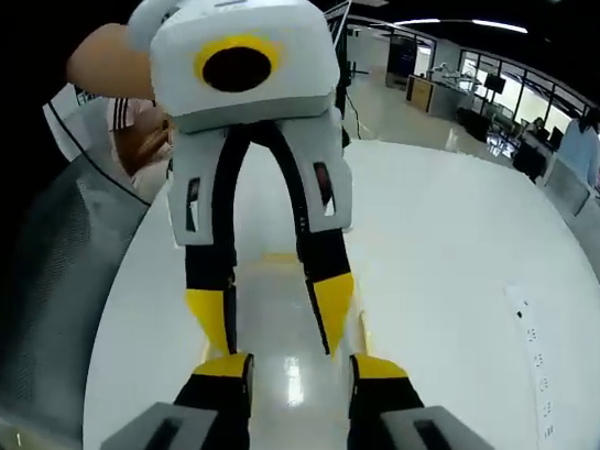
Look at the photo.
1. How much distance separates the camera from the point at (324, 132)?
10.8 cm
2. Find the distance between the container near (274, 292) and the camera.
25.1 cm
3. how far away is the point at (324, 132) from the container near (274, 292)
19.1 cm
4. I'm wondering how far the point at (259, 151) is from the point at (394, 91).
569.4 cm
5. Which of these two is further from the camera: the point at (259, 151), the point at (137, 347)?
The point at (259, 151)
